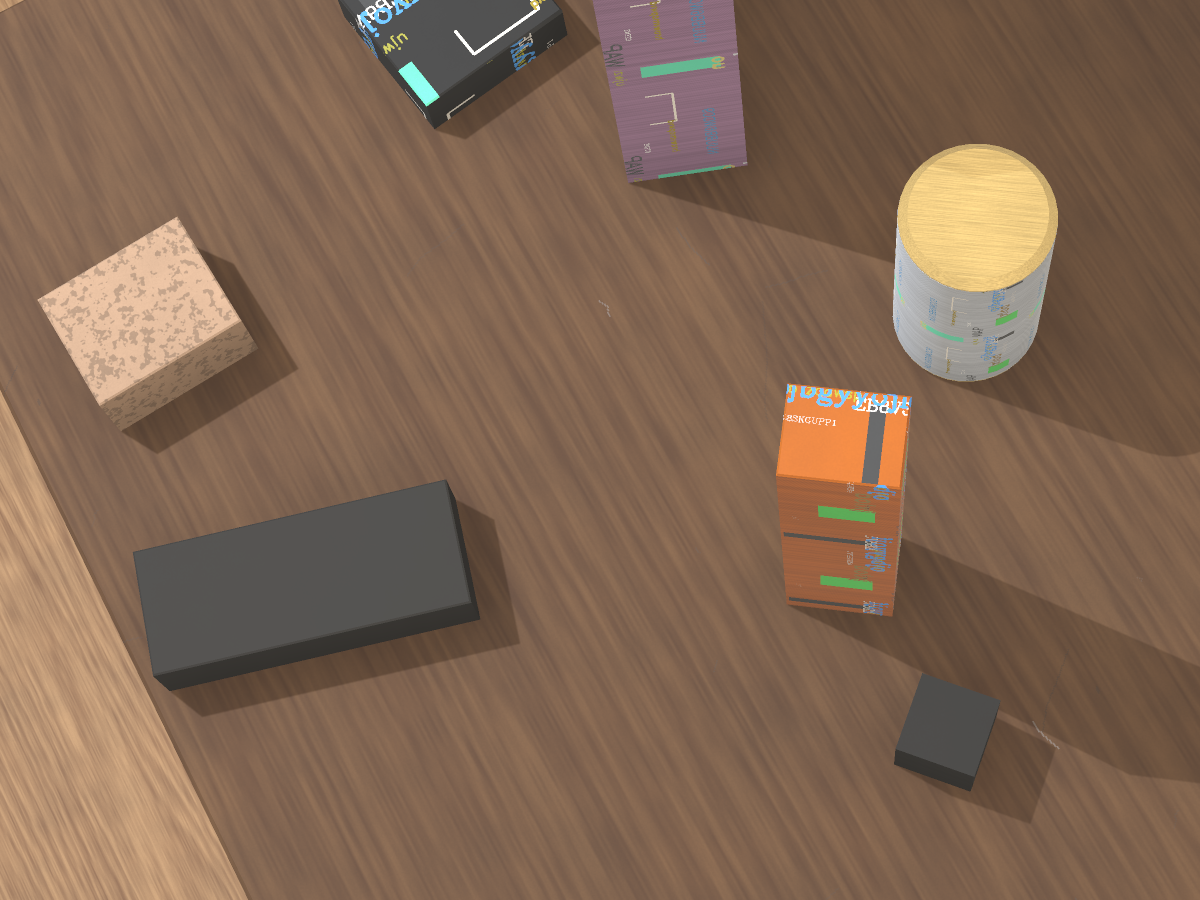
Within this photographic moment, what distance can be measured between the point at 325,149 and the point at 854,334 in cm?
26.8

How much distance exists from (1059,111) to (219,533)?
0.434 m

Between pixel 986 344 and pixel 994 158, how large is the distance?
0.296ft

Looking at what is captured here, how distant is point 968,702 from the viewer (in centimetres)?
112.6

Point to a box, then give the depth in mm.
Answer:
[305, 586], 1170 mm

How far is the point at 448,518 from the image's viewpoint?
1.173 metres

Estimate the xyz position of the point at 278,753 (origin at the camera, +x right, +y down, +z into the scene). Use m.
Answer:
(-0.143, 0.135, 1.181)

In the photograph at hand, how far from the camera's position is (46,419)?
1.239 meters

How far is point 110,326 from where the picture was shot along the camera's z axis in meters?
1.208

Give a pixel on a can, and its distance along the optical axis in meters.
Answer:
(972, 261), 1.092 meters

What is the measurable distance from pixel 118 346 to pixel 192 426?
0.176ft

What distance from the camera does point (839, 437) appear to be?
997 mm

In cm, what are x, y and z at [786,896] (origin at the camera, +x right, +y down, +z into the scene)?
(8.0, 19.2, 114.2)

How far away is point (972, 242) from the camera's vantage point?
1095mm

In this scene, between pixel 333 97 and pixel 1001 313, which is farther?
pixel 333 97

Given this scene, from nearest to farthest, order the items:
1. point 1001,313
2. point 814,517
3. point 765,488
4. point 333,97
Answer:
point 814,517, point 1001,313, point 765,488, point 333,97

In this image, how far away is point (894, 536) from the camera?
1.051 meters

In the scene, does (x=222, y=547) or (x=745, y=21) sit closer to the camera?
(x=222, y=547)

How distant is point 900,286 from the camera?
1.148 metres
